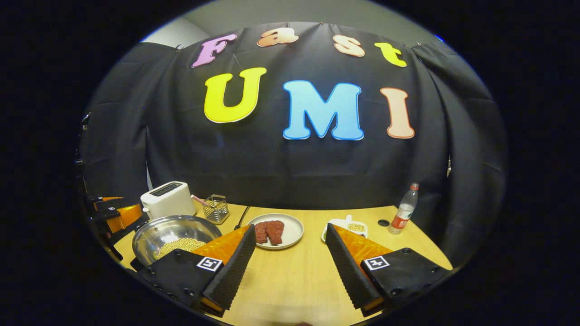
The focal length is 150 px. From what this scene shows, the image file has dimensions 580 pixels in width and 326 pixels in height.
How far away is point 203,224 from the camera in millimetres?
322

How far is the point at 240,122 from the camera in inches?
23.82

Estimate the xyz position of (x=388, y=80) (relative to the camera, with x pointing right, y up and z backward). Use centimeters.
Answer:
(51.2, 51.7, -50.2)

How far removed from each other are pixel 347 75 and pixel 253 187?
0.771 meters

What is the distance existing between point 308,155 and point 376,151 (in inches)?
12.49

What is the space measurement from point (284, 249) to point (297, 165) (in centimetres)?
38.9

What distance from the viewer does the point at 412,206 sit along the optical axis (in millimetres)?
344

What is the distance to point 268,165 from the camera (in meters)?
0.640

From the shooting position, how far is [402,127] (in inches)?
21.25

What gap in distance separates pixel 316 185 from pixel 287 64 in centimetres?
68.0

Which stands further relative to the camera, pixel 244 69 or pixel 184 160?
pixel 184 160

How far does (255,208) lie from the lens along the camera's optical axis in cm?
62.7

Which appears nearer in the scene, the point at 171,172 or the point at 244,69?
the point at 244,69

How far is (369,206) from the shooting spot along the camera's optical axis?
63.8 cm

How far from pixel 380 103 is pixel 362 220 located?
1.993 feet

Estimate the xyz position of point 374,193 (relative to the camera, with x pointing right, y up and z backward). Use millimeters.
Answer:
(409, -146, -622)

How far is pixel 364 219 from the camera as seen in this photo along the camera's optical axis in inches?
20.60

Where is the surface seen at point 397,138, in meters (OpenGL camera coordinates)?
(0.511, 0.154, -0.556)

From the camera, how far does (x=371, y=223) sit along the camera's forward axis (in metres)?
0.484

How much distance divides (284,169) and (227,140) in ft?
1.013
